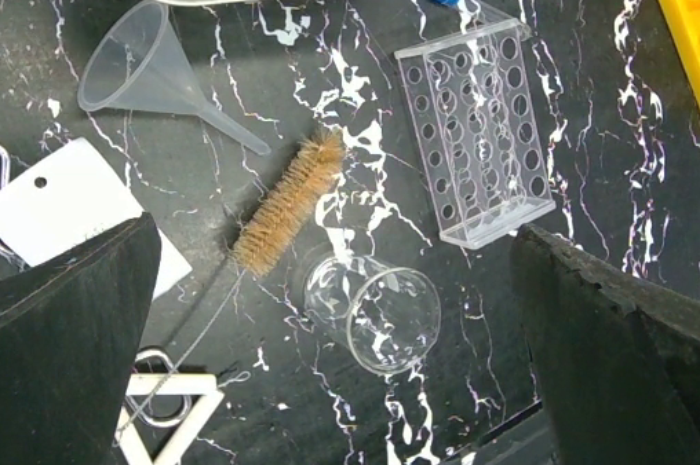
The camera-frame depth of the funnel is 10.8 inches.
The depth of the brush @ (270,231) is 13.0 inches.
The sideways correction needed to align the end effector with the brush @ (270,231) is 1.4 inches to the left.
